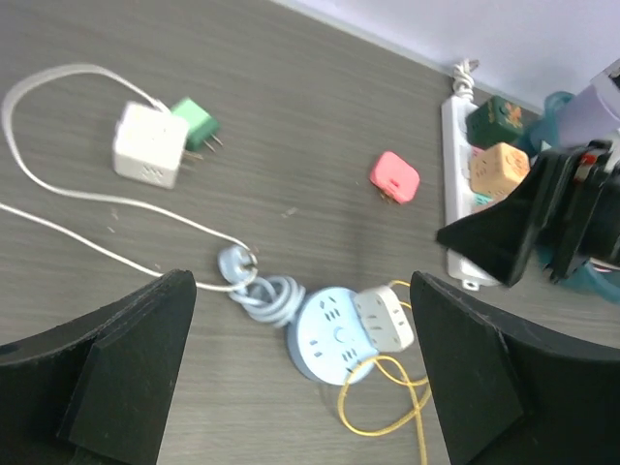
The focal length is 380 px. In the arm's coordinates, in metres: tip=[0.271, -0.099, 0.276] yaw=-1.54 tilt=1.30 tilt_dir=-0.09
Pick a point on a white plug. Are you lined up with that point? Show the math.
White plug: pixel (151, 136)
Going straight down, the gripper lands at: (200, 347)
Gap right in the picture ≈ -0.074 m
Gap up in the picture ≈ 0.179 m
Picture right, in the arm's axes = (cos(yaw), sin(yaw)) = (cos(-1.54), sin(-1.54)) = (0.031, -1.000)
Picture up, in the arm's axes = (-sin(yaw), cos(yaw)) = (1.000, 0.031)
Move = gap right × picture right + gap up × picture up = -0.074 × (0.031, -1.000) + 0.179 × (1.000, 0.031) = (0.177, 0.080) m
Target = tip + move = (0.271, -0.099) + (0.177, 0.080) = (0.448, -0.019) m
Length of the move = √(0.177² + 0.080²) = 0.194 m
Lined up (within 0.02 m)? 0.194 ≥ 0.02, so no
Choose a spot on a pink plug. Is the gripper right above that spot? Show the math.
Pink plug: pixel (397, 178)
Going straight down, the gripper lands at: (200, 347)
Gap right in the picture ≈ 0.235 m
Gap up in the picture ≈ 0.229 m
Picture right, in the arm's axes = (cos(yaw), sin(yaw)) = (cos(-1.54), sin(-1.54)) = (0.031, -1.000)
Picture up, in the arm's axes = (-sin(yaw), cos(yaw)) = (1.000, 0.031)
Move = gap right × picture right + gap up × picture up = 0.235 × (0.031, -1.000) + 0.229 × (1.000, 0.031) = (0.236, -0.228) m
Target = tip + move = (0.271, -0.099) + (0.236, -0.228) = (0.507, -0.327) m
Length of the move = √(0.236² + (-0.228)²) = 0.328 m
Lined up (within 0.02 m)? 0.328 ≥ 0.02, so no
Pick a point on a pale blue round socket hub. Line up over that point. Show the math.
Pale blue round socket hub: pixel (327, 343)
Going straight down, the gripper lands at: (200, 347)
Gap right in the picture ≈ 0.122 m
Gap up in the picture ≈ 0.006 m
Picture right, in the arm's axes = (cos(yaw), sin(yaw)) = (cos(-1.54), sin(-1.54)) = (0.031, -1.000)
Picture up, in the arm's axes = (-sin(yaw), cos(yaw)) = (1.000, 0.031)
Move = gap right × picture right + gap up × picture up = 0.122 × (0.031, -1.000) + 0.006 × (1.000, 0.031) = (0.010, -0.122) m
Target = tip + move = (0.271, -0.099) + (0.010, -0.122) = (0.281, -0.221) m
Length of the move = √(0.010² + (-0.122)²) = 0.122 m
Lined up before moving (within 0.02 m)? 0.122 ≥ 0.02, so no
